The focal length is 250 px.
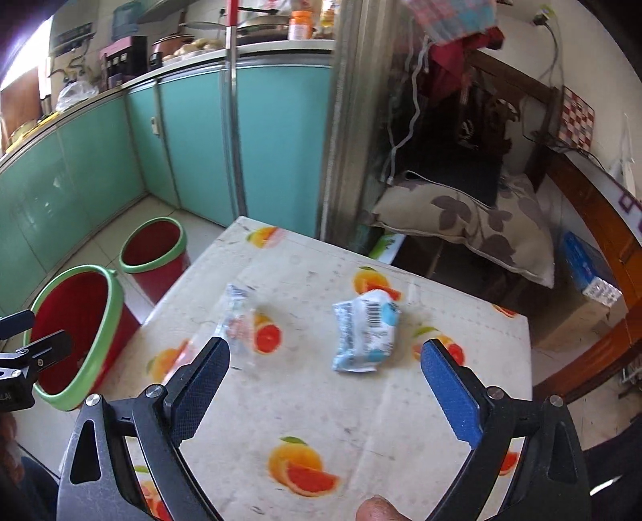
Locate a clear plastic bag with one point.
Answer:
(240, 325)

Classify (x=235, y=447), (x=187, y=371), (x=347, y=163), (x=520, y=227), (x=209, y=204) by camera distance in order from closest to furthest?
1. (x=187, y=371)
2. (x=235, y=447)
3. (x=347, y=163)
4. (x=520, y=227)
5. (x=209, y=204)

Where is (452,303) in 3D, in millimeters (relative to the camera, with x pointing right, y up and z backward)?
(193, -49, -326)

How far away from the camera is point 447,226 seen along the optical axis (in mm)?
500

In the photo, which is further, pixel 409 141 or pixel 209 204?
pixel 209 204

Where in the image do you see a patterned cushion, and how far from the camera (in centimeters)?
(469,221), 48.0 centimeters

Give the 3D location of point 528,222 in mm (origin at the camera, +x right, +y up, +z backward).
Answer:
(508, 118, -440)

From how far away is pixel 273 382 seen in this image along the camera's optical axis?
0.793ft

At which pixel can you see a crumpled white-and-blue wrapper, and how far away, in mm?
(368, 330), 265 mm

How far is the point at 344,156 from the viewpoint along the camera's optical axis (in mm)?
331

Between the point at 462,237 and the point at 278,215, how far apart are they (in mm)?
583

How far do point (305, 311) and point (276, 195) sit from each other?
0.56m

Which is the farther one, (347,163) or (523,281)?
(523,281)

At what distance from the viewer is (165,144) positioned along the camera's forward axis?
846 mm

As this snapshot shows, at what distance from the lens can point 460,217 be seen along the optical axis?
0.48 metres

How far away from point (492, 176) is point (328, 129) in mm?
563

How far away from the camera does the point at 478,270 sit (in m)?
1.04

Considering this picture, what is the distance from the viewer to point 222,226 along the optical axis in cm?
105.1

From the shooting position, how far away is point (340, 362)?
0.25 meters

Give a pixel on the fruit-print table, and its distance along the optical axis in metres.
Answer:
(361, 409), 0.228 metres

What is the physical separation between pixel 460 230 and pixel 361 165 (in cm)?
31.5
